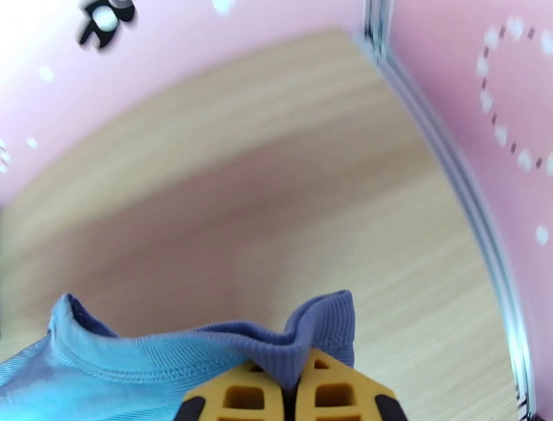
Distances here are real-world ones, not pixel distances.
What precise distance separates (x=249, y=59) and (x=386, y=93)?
219 mm

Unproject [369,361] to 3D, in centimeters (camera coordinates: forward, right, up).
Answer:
(26.6, 8.5, -14.9)

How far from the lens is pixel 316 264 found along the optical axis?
1.000 ft

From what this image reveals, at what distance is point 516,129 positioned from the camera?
233 mm

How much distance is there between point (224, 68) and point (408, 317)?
436mm

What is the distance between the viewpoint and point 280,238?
319mm

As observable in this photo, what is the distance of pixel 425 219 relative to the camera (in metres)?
0.302

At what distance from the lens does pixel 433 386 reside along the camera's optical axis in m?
0.244

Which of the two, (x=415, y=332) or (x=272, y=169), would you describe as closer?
(x=415, y=332)

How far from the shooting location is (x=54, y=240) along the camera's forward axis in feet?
1.212

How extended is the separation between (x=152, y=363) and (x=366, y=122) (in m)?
0.348

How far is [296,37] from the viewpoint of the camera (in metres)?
0.417

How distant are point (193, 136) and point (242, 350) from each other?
0.361m

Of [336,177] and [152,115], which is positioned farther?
[152,115]

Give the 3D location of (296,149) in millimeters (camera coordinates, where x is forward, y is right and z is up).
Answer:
(349, 11, 83)

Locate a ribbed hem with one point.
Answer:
[305, 339]

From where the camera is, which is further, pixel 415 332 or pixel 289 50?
pixel 289 50

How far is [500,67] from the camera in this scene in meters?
0.214
